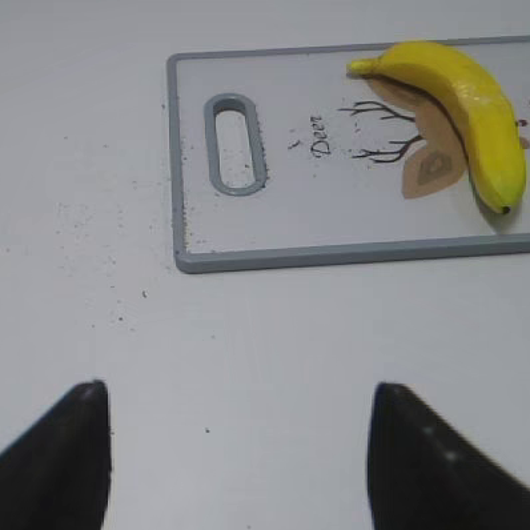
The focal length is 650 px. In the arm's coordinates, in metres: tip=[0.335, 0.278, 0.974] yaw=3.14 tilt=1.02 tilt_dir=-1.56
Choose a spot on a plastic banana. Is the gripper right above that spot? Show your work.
Plastic banana: pixel (438, 69)
Spot straight below the gripper: below the picture
Gap right in the picture ≈ 0.146 m
Gap up in the picture ≈ 0.358 m
Picture right, in the arm's axes = (cos(yaw), sin(yaw)) = (cos(3.14), sin(3.14)) = (-1.000, 0.002)
Picture up, in the arm's axes = (-sin(yaw), cos(yaw)) = (-0.002, -1.000)
Move = gap right × picture right + gap up × picture up = 0.146 × (-1.000, 0.002) + 0.358 × (-0.002, -1.000) = (-0.147, -0.358) m
Target = tip + move = (0.335, 0.278) + (-0.147, -0.358) = (0.188, -0.080) m
Distance to move = √((-0.147)² + (-0.358)²) = 0.387 m
Lined up (within 0.02 m)? 0.387 ≥ 0.02, so no
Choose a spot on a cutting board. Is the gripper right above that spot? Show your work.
Cutting board: pixel (344, 183)
Spot straight below the gripper: below the picture
Gap right in the picture ≈ 0.073 m
Gap up in the picture ≈ 0.271 m
Picture right, in the arm's axes = (cos(yaw), sin(yaw)) = (cos(3.14), sin(3.14)) = (-1.000, 0.002)
Picture up, in the arm's axes = (-sin(yaw), cos(yaw)) = (-0.002, -1.000)
Move = gap right × picture right + gap up × picture up = 0.073 × (-1.000, 0.002) + 0.271 × (-0.002, -1.000) = (-0.074, -0.271) m
Target = tip + move = (0.335, 0.278) + (-0.074, -0.271) = (0.261, 0.007) m
Distance to move = √((-0.074)² + (-0.271)²) = 0.281 m
Lined up (within 0.02 m)? 0.281 ≥ 0.02, so no
